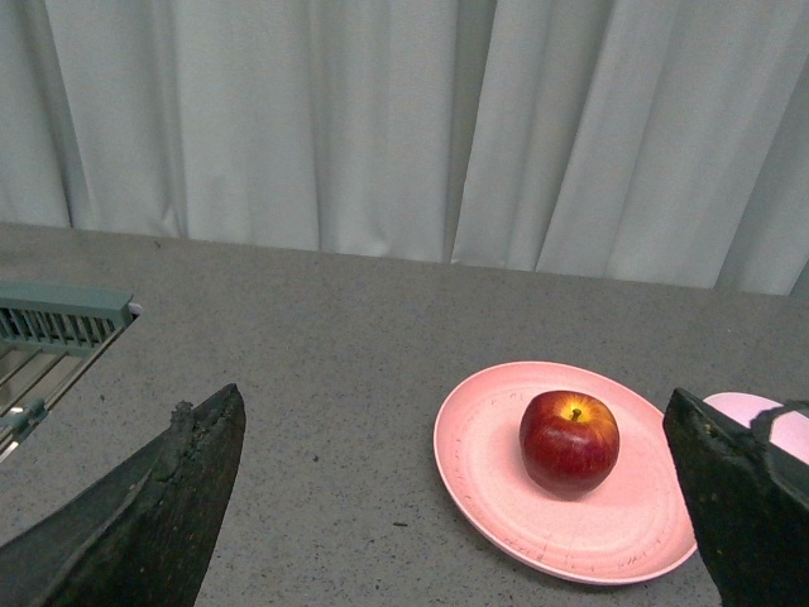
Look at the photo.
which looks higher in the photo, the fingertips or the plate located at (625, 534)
The fingertips
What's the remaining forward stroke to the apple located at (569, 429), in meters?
0.211 meters
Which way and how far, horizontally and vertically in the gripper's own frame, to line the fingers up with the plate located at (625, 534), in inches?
6.5 inches right, 11.1 inches down
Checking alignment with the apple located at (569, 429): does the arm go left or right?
Right
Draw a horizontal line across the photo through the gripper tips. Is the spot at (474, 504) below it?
Yes
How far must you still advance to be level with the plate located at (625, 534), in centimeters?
17.4 centimeters
